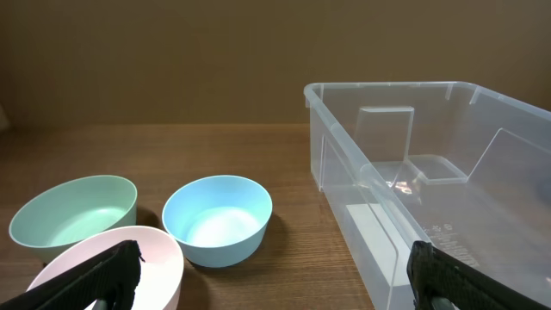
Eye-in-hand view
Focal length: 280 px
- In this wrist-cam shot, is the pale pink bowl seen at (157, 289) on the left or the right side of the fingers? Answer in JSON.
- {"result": "left"}
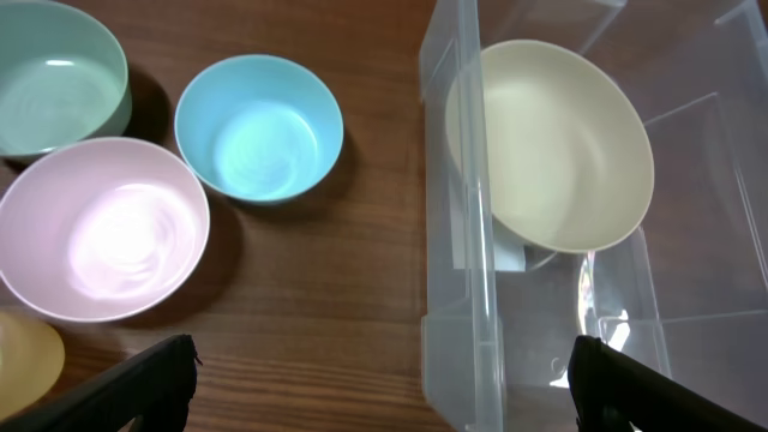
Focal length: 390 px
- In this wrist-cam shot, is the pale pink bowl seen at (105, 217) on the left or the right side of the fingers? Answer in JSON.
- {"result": "left"}
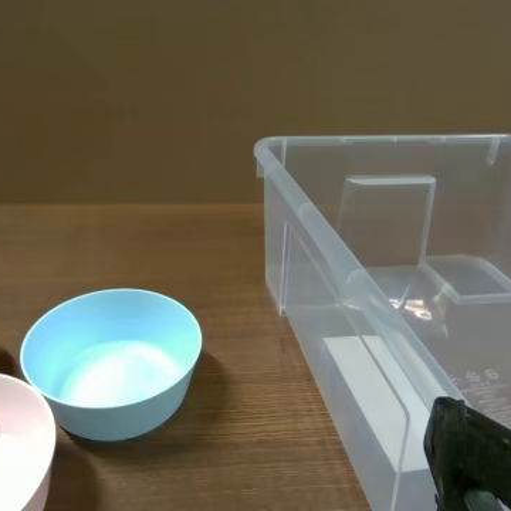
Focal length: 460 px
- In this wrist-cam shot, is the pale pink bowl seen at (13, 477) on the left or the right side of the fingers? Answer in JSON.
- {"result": "left"}
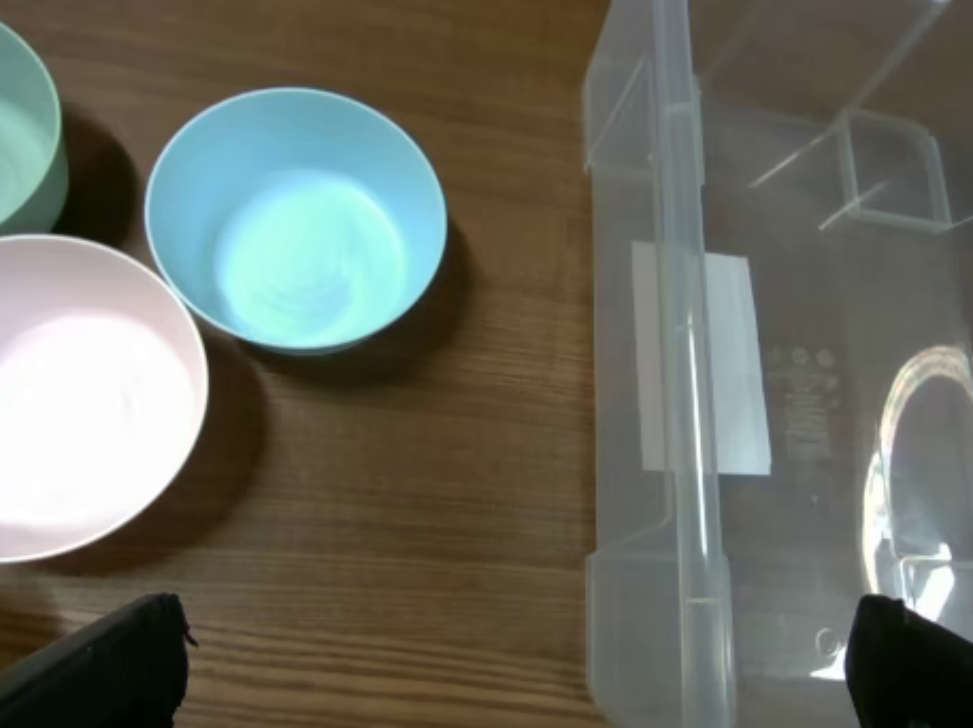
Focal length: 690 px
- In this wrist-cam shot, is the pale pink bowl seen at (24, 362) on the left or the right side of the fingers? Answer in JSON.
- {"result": "left"}
